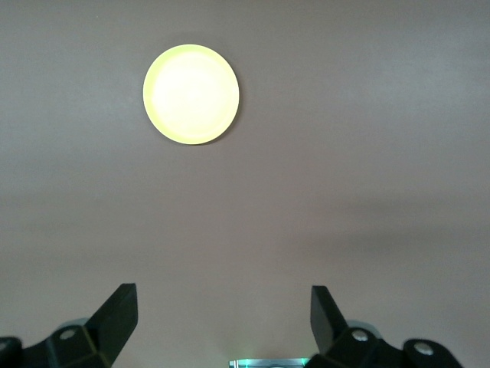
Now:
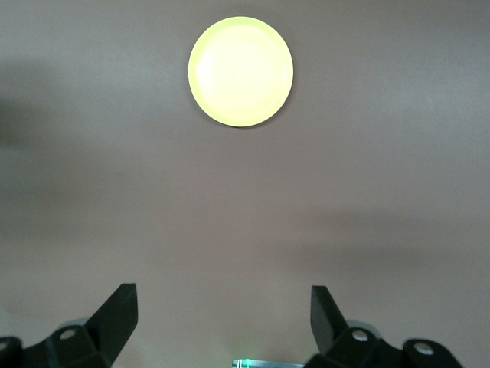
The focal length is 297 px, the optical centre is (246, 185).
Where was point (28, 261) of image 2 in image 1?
[28, 293]
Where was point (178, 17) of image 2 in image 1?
[129, 53]
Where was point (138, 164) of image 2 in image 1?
[113, 190]
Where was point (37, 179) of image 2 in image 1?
[26, 217]
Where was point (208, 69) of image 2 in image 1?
[162, 96]
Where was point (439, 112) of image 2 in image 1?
[382, 103]
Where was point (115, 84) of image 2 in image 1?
[82, 121]
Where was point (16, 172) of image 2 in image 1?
[6, 212]
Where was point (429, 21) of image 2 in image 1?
[357, 22]
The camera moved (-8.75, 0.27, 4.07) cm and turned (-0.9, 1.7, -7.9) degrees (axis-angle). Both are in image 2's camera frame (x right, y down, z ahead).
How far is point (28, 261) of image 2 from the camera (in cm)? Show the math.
Match in image 1: (28, 293)
Lens distortion: small
Without the rotation = (28, 293) rotated by (0.9, -1.7, 7.9) degrees = (2, 258)
Parallax in x = 2 − 28 = -26 px
Pixels from centre = 2 − 246 = -244 px
Depth = (focal length × move right − pixels from centre × move ahead) / parallax = (297 × (-8.75) − (-244) × 4.07) / (-26) = (-2598.75 − (-993.08)) / (-26) = -1605.67 / (-26) = 61.8 cm
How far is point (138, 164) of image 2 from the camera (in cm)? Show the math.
Match in image 1: (113, 190)
Lens distortion: small
Without the rotation = (113, 190) rotated by (0.9, -1.7, 7.9) degrees = (103, 166)
Parallax in x = 103 − 138 = -35 px
Pixels from centre = 103 − 246 = -143 px
Depth = (focal length × move right − pixels from centre × move ahead) / parallax = (297 × (-8.75) − (-143) × 4.07) / (-35) = (-2598.75 − (-582.01)) / (-35) = -2016.74 / (-35) = 57.6 cm
